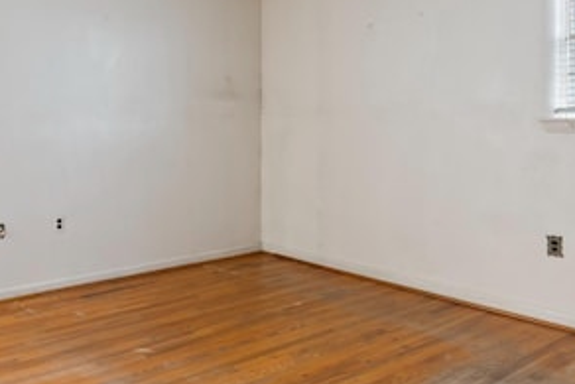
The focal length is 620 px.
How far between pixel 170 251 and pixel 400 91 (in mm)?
2212

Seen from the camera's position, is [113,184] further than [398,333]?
Yes

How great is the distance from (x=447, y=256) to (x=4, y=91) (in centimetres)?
324

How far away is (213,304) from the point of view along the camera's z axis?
424 cm

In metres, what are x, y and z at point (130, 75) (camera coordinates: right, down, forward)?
(-1.23, -0.91, 4.70)

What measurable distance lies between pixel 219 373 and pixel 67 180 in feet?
6.63

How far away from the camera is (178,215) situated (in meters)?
5.18

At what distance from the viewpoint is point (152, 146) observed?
16.2 ft

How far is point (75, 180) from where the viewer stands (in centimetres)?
445

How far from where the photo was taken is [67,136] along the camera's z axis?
4361 millimetres

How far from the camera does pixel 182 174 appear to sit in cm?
517

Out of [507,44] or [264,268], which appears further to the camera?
[264,268]

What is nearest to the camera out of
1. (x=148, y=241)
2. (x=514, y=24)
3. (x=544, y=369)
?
(x=544, y=369)

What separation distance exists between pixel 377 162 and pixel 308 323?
1.53 meters

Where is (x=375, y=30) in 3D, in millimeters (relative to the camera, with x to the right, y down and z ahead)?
(651, -1239, 4815)

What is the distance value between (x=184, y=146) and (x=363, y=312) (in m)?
1.98

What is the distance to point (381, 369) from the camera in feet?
10.9

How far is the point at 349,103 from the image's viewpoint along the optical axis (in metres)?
5.05

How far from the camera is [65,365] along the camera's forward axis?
3.11 m

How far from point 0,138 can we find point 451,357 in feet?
9.97

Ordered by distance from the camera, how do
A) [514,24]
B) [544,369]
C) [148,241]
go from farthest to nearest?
[148,241], [514,24], [544,369]

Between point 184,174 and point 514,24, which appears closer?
point 514,24

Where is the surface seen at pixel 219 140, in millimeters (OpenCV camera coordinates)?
(-605, -451, 5425)
